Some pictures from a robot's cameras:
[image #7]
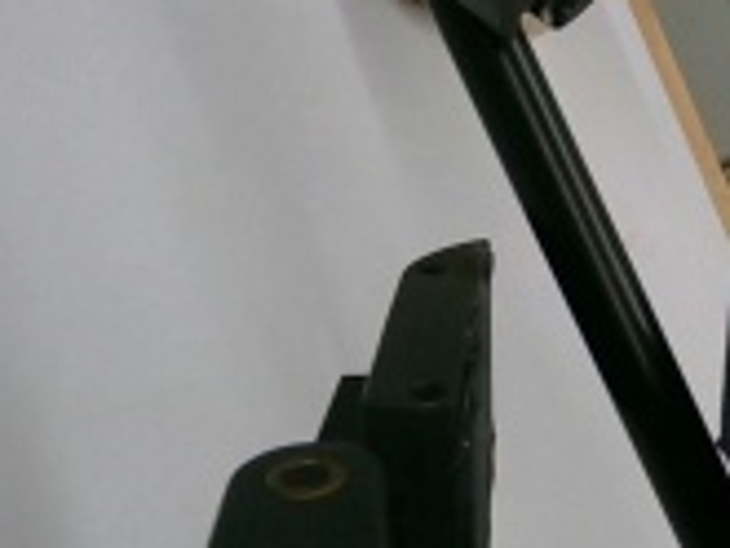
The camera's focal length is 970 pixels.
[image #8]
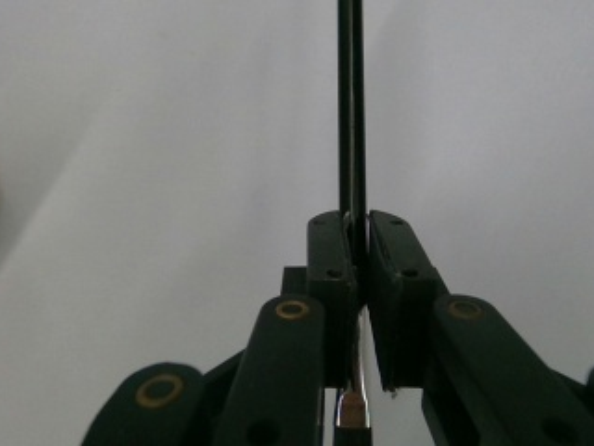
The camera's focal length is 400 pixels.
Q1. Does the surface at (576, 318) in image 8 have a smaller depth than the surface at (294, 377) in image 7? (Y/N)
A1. Y

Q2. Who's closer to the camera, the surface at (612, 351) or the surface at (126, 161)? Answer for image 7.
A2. The surface at (612, 351)

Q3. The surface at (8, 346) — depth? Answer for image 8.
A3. 0.176 metres

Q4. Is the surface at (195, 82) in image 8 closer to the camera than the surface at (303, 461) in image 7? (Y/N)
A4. N

